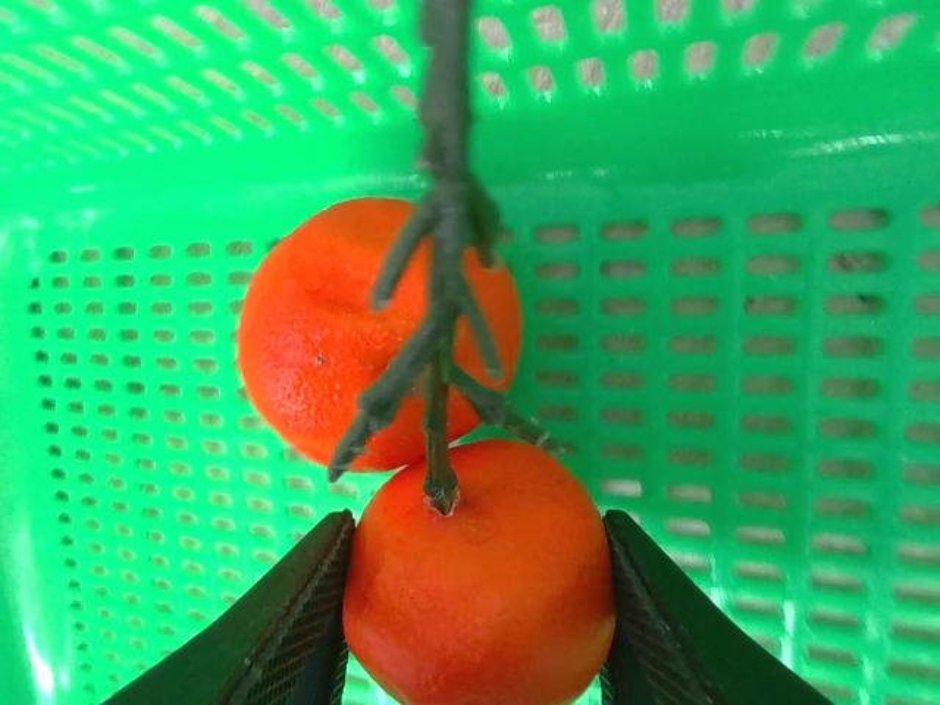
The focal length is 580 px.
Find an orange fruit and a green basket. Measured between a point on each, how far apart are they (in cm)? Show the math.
Orange fruit: pixel (475, 605), depth ≈ 7.4 cm
Green basket: pixel (713, 169), depth ≈ 9.2 cm
Offset across the image ≈ 7.3 cm
Depth offset = 9.2 - 7.4 = 1.8 cm
Distance = sqrt(offset across the image^2 + depth offset^2) = sqrt(7.3^2 + 1.8^2) = 7.5 cm
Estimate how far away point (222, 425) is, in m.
0.135
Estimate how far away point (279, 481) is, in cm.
13.2
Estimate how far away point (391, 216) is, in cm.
9.0
